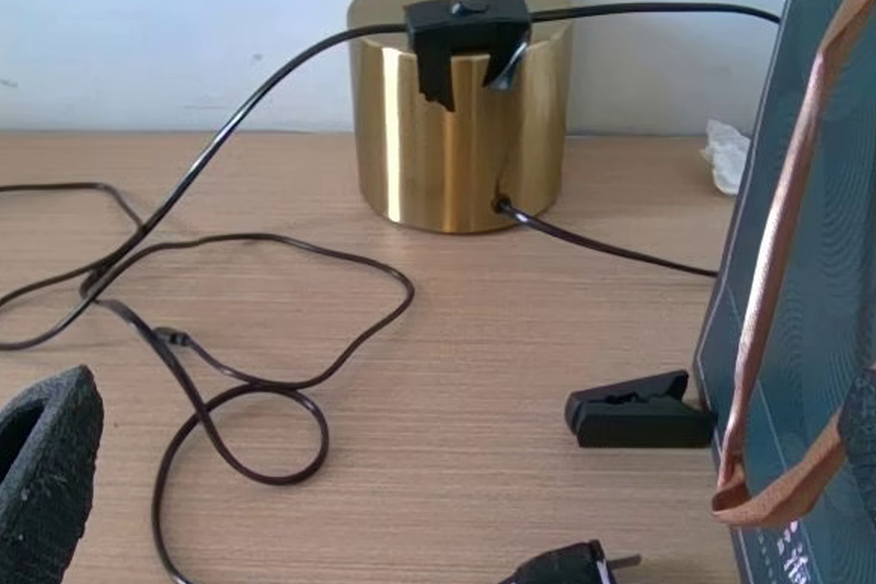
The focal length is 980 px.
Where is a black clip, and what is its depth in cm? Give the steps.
Position in the image: (623, 415)
Edge pixels: (566, 408), (698, 408)
Size in the image = 698 - 566 = 132 px
Physical size ≈ 5.9 cm
Depth = focal length × physical size / size in the image = 980 × 5.9 / 132 = 43.8 cm
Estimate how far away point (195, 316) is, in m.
0.509
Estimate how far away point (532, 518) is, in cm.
41.3
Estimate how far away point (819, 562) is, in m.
0.319
